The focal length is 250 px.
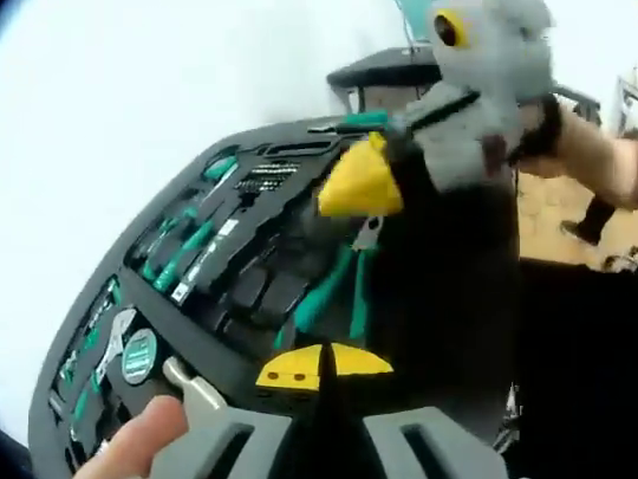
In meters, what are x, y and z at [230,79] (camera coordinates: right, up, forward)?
(-0.287, 0.500, 0.640)

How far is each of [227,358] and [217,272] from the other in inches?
3.45

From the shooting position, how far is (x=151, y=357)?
151mm

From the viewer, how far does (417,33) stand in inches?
25.51

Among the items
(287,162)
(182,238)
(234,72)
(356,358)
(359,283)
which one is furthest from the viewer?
(234,72)

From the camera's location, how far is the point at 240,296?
7.47 inches

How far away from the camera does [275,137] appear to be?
0.441 metres

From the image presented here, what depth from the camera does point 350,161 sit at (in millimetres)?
146

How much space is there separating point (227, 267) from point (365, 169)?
14.4 cm

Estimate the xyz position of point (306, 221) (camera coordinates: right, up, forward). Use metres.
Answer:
(-0.011, 0.015, 0.216)

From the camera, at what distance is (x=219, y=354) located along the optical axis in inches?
5.51

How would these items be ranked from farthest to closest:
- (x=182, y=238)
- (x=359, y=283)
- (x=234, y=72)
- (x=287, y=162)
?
1. (x=234, y=72)
2. (x=287, y=162)
3. (x=182, y=238)
4. (x=359, y=283)

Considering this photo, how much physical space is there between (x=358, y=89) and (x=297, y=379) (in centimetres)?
127.7

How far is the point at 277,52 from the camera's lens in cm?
75.1

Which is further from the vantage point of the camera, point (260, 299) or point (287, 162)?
point (287, 162)

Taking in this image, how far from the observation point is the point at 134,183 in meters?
0.477

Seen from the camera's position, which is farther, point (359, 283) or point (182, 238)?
point (182, 238)

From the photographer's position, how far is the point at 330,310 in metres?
0.150

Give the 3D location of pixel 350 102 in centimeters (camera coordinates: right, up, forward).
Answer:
(15.7, 72.8, 118.2)

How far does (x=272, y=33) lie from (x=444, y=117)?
94.3cm

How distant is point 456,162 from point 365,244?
89 millimetres

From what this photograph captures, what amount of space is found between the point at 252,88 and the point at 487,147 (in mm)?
840

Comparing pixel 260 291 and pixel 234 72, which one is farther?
pixel 234 72
